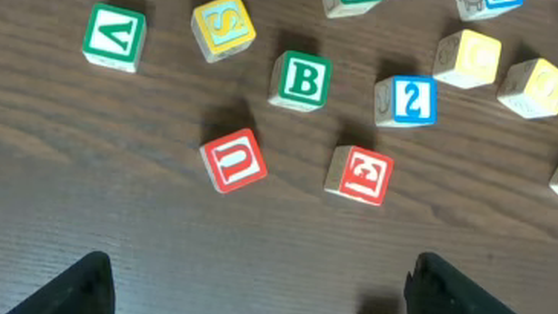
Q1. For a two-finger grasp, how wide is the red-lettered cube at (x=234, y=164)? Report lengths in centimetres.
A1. 3.1

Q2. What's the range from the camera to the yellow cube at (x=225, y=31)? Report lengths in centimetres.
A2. 29.8

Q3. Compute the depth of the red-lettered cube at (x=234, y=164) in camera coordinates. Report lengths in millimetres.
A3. 290

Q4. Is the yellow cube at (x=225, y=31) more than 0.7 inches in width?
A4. yes

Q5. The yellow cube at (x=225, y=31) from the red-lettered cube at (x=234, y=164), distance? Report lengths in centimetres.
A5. 7.9

